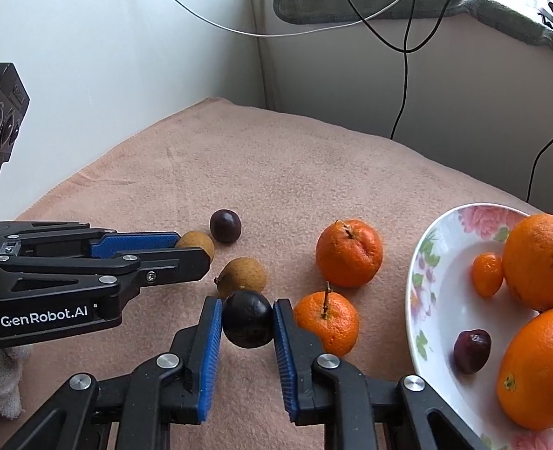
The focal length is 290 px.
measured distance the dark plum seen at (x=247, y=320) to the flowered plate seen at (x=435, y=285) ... 10.9 cm.
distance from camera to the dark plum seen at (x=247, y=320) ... 11.3 cm.
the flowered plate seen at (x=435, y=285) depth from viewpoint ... 14.4 cm.
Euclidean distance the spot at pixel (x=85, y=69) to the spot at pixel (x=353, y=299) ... 35.5 cm.
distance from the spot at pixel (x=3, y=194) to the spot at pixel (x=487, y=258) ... 44.5 cm.
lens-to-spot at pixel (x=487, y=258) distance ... 14.9 cm.
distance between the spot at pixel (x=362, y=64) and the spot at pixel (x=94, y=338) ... 46.2 cm.
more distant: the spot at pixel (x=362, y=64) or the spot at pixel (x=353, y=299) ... The spot at pixel (x=362, y=64).
